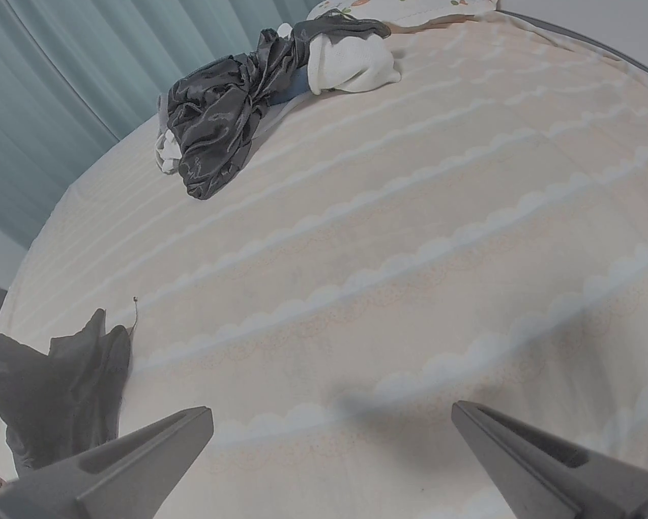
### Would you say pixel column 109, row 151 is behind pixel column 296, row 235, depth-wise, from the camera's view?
yep

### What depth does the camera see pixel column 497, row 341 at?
12.9 cm

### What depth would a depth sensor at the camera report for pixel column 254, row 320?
19.8 cm

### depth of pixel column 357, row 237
20.8 cm

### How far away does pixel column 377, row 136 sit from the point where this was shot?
28.1 cm

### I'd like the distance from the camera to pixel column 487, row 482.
9.1 cm

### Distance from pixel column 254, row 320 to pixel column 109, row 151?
151.3 cm

